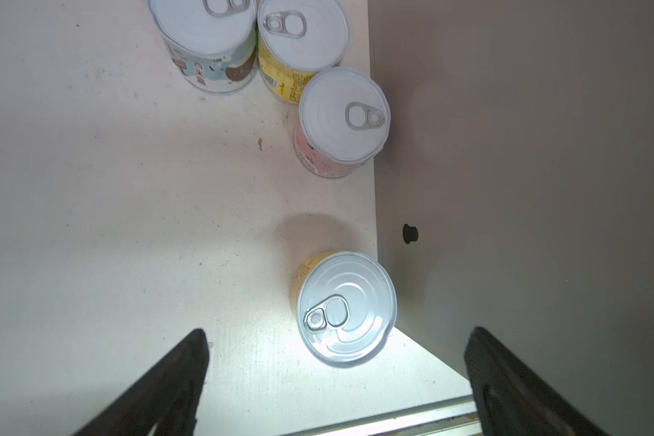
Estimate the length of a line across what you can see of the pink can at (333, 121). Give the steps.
True size ≈ 7.3 cm
Edge pixels: (299, 115), (388, 132)
Apparent size = √((388 - 299)² + (132 - 115)²) = 91 px
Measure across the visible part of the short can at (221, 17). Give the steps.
True size ≈ 7.2 cm
Edge pixels: (164, 42), (255, 3)
Apparent size = √((255 - 164)² + (42 - 3)²) = 99 px
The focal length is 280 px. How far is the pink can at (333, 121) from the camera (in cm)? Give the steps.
Distance = focal length × true size / apparent size = 280 × 7.3 / 91 = 22.5 cm
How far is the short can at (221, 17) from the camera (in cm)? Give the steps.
Distance = focal length × true size / apparent size = 280 × 7.2 / 99 = 20.4 cm
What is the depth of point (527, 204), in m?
0.125
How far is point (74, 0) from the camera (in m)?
0.240
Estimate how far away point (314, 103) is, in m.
0.217
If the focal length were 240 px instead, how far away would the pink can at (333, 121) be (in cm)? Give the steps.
Distance = focal length × true size / apparent size = 240 × 7.3 / 91 = 19.3 cm
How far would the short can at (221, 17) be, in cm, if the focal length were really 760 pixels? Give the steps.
Distance = focal length × true size / apparent size = 760 × 7.2 / 99 = 55.3 cm
